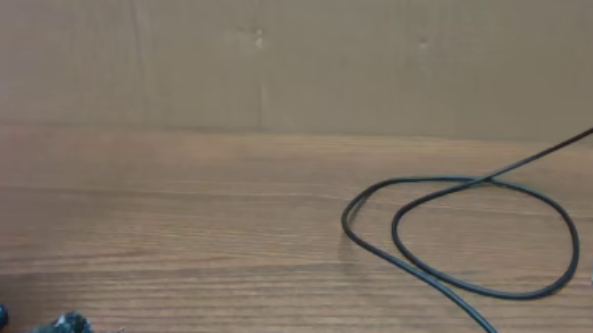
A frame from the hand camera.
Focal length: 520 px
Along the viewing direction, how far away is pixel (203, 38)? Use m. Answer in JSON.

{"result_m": 0.62}

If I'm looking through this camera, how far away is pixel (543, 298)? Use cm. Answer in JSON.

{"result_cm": 36}

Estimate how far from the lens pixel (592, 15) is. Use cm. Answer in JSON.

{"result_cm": 51}

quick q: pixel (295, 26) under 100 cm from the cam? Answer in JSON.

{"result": true}

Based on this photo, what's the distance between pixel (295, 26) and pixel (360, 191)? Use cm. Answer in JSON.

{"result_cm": 21}

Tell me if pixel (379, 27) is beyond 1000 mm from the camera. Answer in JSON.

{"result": false}

